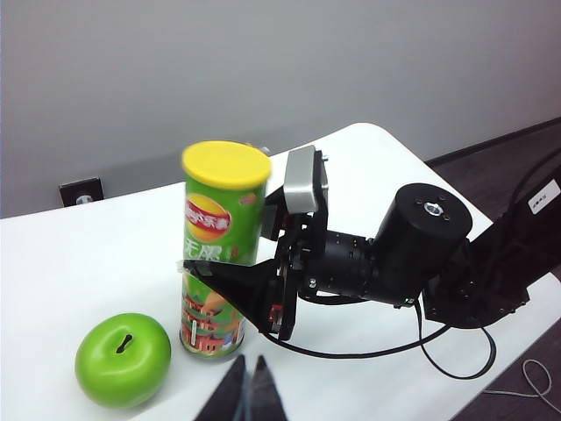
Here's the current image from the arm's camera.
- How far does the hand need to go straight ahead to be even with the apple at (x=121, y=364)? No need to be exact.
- 16 cm
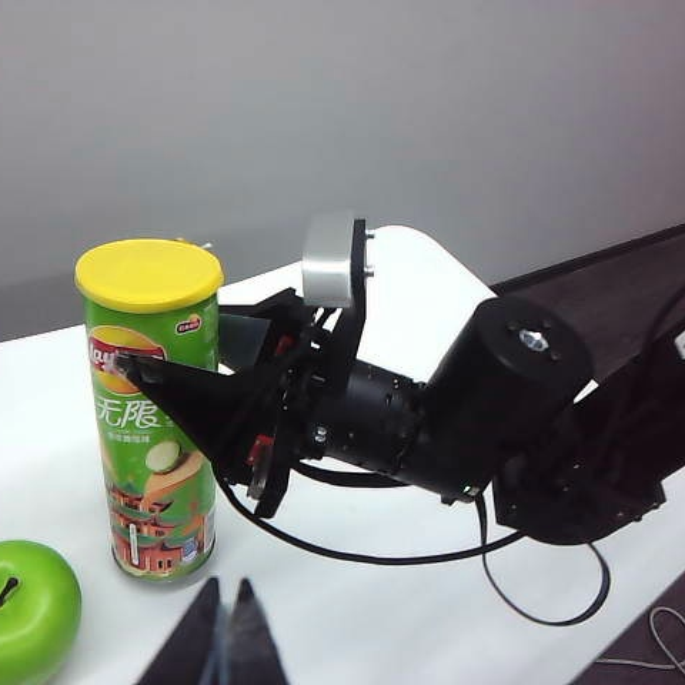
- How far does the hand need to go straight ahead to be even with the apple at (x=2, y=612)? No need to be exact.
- 16 cm
